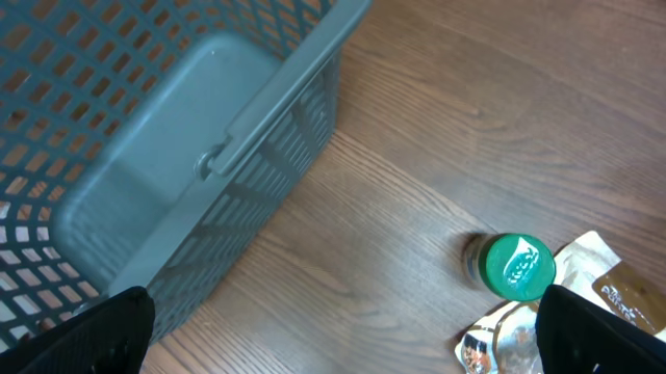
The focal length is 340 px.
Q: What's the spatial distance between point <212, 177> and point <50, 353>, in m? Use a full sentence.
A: Point <212, 177> and point <50, 353> sit about 0.128 meters from each other.
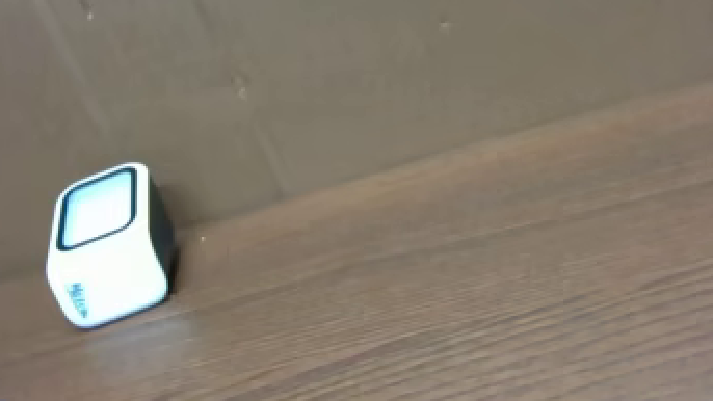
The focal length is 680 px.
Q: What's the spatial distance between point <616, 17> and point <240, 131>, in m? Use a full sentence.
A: Point <616, 17> and point <240, 131> sit about 0.346 meters from each other.
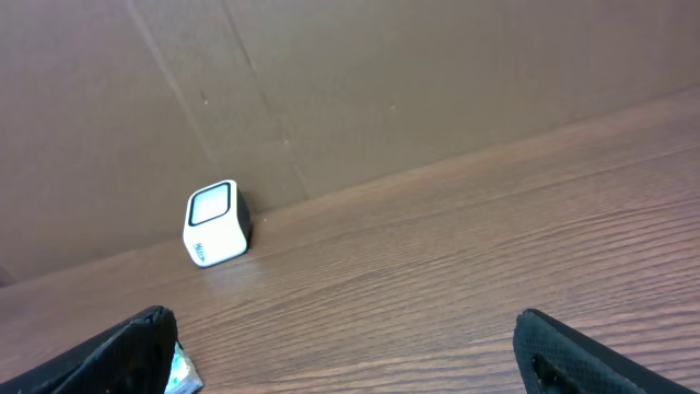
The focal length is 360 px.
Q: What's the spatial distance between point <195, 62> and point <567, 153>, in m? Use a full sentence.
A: Point <195, 62> and point <567, 153> sit about 0.572 meters from each other.
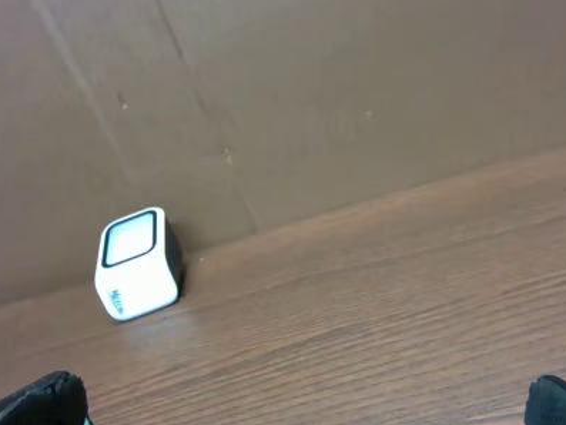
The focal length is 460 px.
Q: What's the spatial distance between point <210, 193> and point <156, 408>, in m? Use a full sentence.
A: Point <210, 193> and point <156, 408> sit about 0.322 meters from each other.
